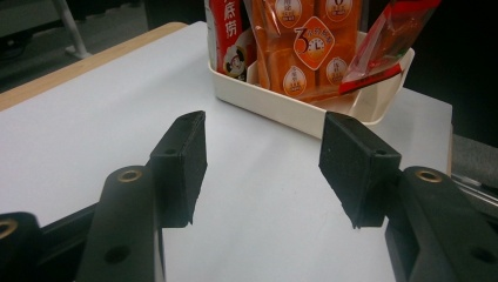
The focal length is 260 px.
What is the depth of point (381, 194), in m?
0.08
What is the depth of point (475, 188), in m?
1.14
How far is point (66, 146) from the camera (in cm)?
29.1
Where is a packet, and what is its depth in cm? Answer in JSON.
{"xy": [395, 31], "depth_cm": 23.1}
